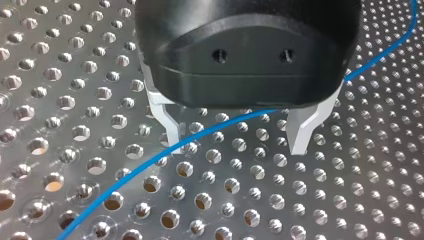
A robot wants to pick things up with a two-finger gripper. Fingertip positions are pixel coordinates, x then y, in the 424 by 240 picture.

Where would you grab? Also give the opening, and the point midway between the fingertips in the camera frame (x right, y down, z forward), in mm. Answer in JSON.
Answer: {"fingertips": [[176, 125], [201, 163]], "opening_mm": 26, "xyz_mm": [-15, 8, 167]}

